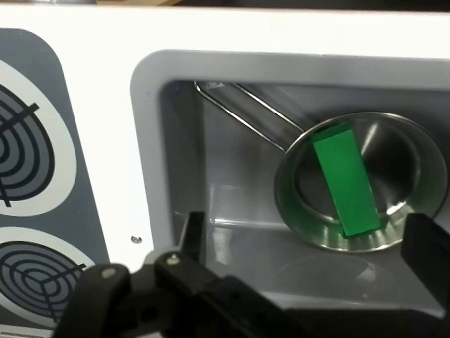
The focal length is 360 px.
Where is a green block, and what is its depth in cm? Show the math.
Location: (347, 181)
Edges: (327, 186), (366, 174)
Size in the image = √((366 − 327)² + (186 − 174)²) = 41 px
True size ≈ 2.9 cm
Depth = focal length × true size ÷ size in the image = 360 × 2.9 ÷ 41 = 25.5 cm
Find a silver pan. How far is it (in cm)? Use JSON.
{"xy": [395, 164], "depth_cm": 27.1}
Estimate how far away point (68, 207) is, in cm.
25.1
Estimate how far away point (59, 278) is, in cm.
29.2
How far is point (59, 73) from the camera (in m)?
0.197
